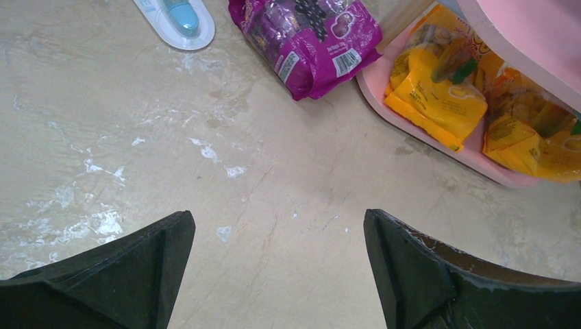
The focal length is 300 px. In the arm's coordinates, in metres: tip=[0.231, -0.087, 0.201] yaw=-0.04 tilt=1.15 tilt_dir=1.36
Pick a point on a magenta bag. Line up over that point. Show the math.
Magenta bag: pixel (315, 37)
Spot straight below the gripper: (224, 237)
Offset right in the picture ≈ 0.074 m
Offset up in the picture ≈ 0.219 m
Picture right, in the arm's axes = (cos(yaw), sin(yaw)) = (cos(-0.04), sin(-0.04)) = (0.999, -0.040)
Picture up, in the arm's axes = (-sin(yaw), cos(yaw)) = (0.040, 0.999)
Move = offset right * picture right + offset up * picture up = 0.074 * (0.999, -0.040) + 0.219 * (0.040, 0.999) = (0.083, 0.216) m
New position = tip + move = (0.231, -0.087) + (0.083, 0.216) = (0.314, 0.129) m
Distance to move = sqrt(0.083^2 + 0.216^2) = 0.231 m
Lined up before moving (within 0.02 m)? 0.231 >= 0.02, so no
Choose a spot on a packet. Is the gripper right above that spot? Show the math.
Packet: pixel (434, 97)
Spot straight below the gripper: (224, 237)
Offset right in the picture ≈ 0.247 m
Offset up in the picture ≈ 0.180 m
Picture right, in the arm's axes = (cos(yaw), sin(yaw)) = (cos(-0.04), sin(-0.04)) = (0.999, -0.040)
Picture up, in the arm's axes = (-sin(yaw), cos(yaw)) = (0.040, 0.999)
Move = offset right * picture right + offset up * picture up = 0.247 * (0.999, -0.040) + 0.180 * (0.040, 0.999) = (0.254, 0.170) m
New position = tip + move = (0.231, -0.087) + (0.254, 0.170) = (0.485, 0.083) m
Distance to move = sqrt(0.254^2 + 0.170^2) = 0.306 m
Lined up (within 0.02 m)? 0.306 >= 0.02, so no
